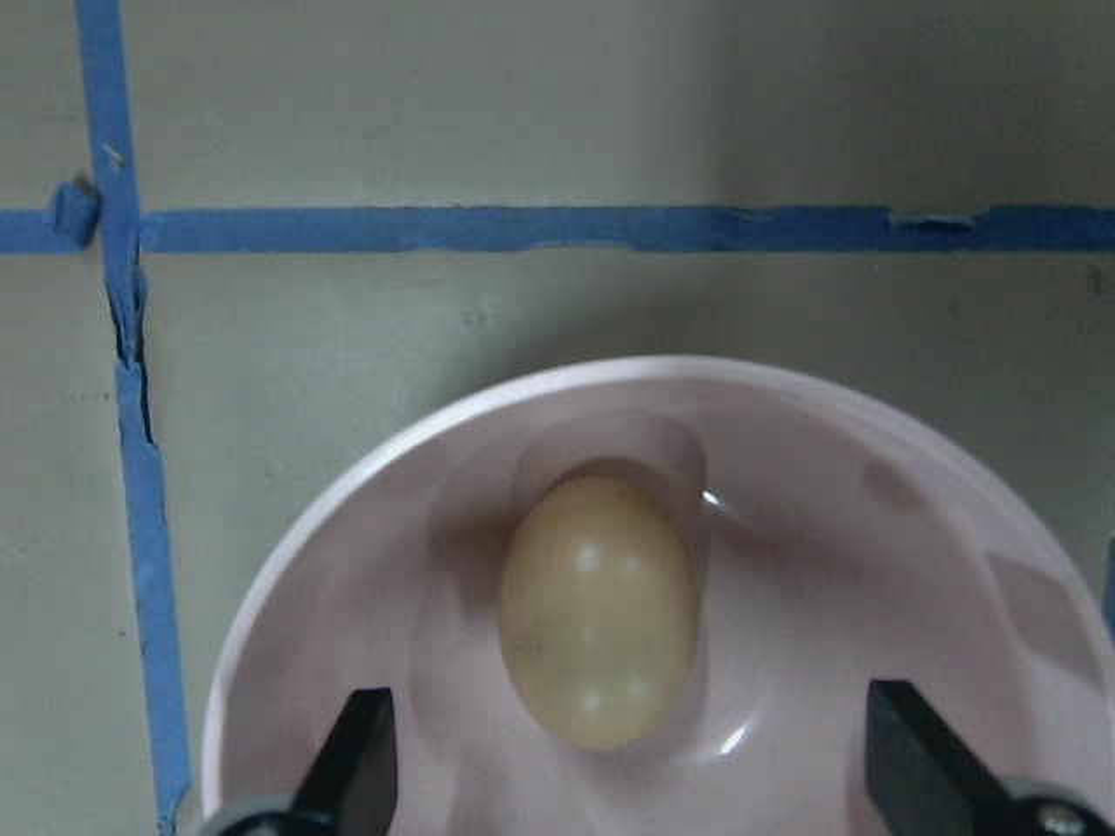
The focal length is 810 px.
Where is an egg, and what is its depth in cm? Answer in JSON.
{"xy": [598, 605], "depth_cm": 14.7}
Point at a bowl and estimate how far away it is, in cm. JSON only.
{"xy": [861, 552], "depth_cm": 16.4}
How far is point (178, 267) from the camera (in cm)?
17.0
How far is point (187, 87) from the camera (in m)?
0.16
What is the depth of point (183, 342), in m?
0.17
